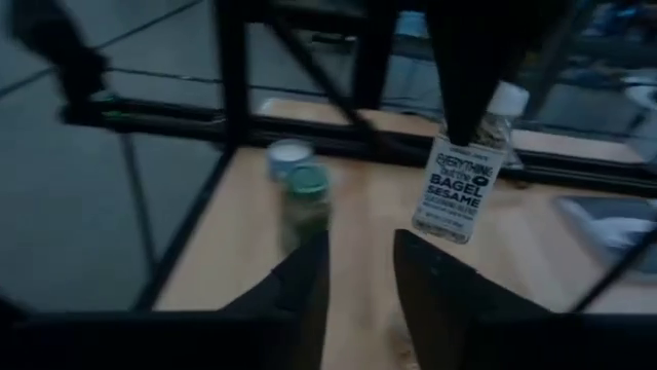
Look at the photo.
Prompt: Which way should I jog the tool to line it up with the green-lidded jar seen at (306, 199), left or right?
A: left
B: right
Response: A

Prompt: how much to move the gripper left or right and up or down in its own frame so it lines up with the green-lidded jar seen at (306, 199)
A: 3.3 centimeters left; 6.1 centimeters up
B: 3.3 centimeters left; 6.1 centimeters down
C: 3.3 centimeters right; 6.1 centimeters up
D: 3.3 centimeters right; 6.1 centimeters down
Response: B

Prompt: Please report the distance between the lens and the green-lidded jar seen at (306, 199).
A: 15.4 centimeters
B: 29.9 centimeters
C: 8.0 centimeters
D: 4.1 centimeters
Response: B

